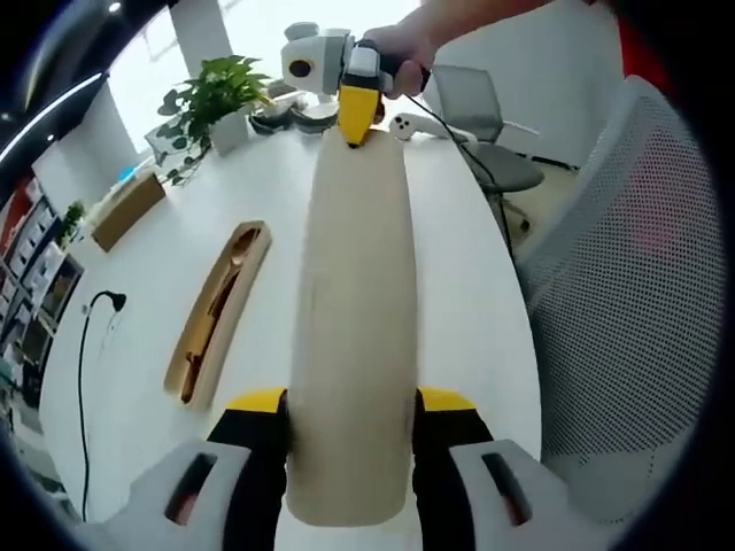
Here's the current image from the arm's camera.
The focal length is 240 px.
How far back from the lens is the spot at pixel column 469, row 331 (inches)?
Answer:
About 7.4 inches.
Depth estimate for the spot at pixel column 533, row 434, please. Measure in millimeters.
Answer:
About 122 millimeters.
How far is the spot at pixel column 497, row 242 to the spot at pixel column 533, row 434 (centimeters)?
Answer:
About 20.5 centimeters.
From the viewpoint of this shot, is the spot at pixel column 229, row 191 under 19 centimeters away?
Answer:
No.
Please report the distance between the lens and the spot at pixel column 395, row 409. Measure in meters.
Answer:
About 0.087 meters.
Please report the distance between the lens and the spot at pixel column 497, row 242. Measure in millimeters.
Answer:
About 243 millimeters.
